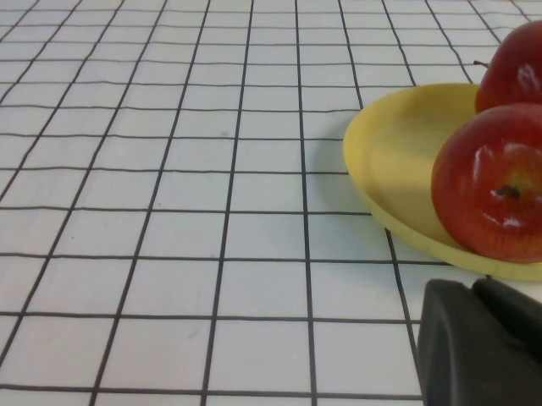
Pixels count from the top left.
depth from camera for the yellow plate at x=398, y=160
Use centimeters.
Close to 35.1 centimeters.
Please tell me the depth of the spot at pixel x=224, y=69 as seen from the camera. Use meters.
The depth is 0.460 meters.
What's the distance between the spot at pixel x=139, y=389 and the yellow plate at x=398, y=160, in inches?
Around 8.7 inches, point to point.
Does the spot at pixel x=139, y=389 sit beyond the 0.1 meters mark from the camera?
Yes.
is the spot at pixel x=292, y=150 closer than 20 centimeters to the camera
No.
